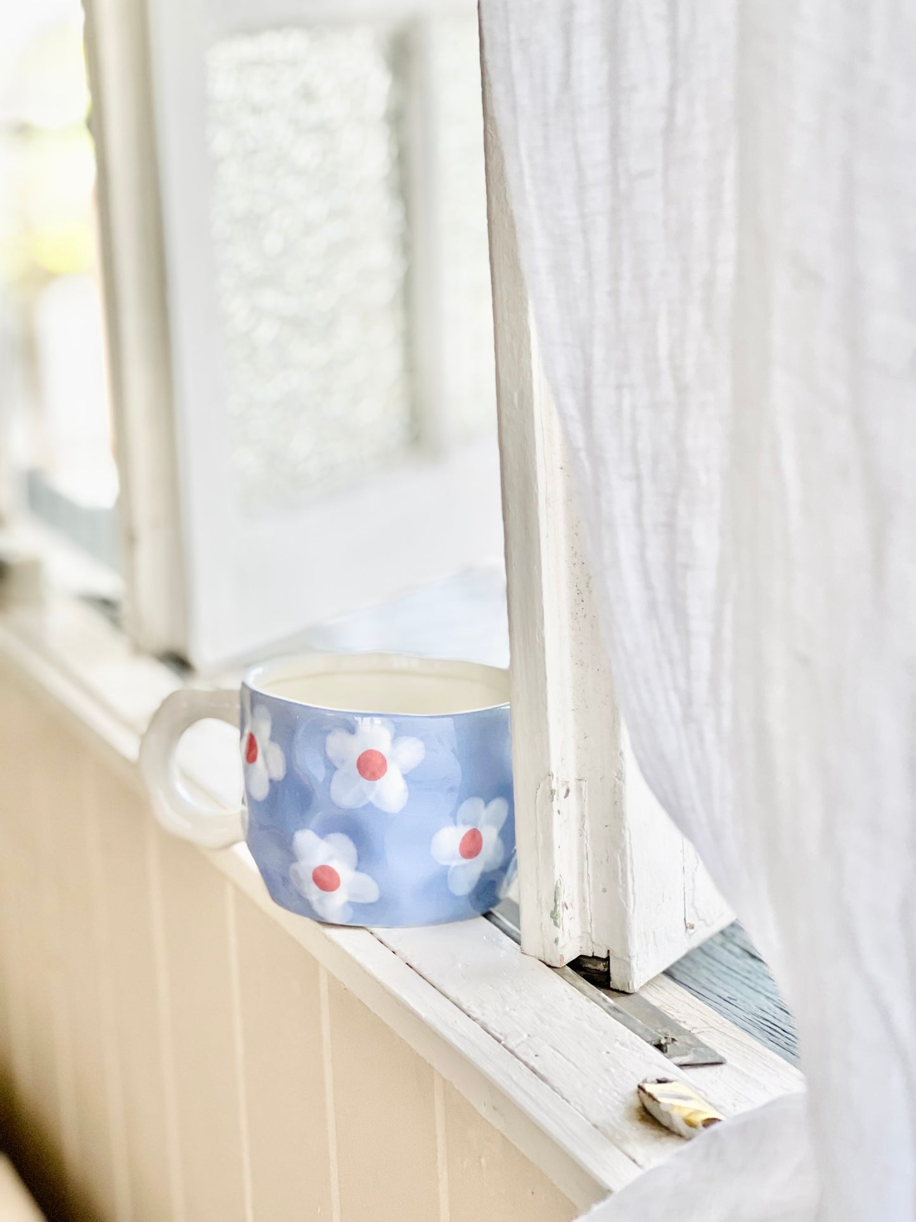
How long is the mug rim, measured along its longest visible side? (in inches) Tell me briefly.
3.6 inches or so.
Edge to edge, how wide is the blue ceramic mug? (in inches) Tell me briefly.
roughly 4.7 inches
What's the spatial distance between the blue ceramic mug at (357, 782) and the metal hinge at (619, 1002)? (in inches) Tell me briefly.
roughly 4.2 inches
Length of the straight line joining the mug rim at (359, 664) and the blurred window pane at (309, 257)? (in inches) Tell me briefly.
Close to 14.9 inches.
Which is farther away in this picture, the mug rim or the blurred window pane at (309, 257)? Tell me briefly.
The blurred window pane lies farther out.
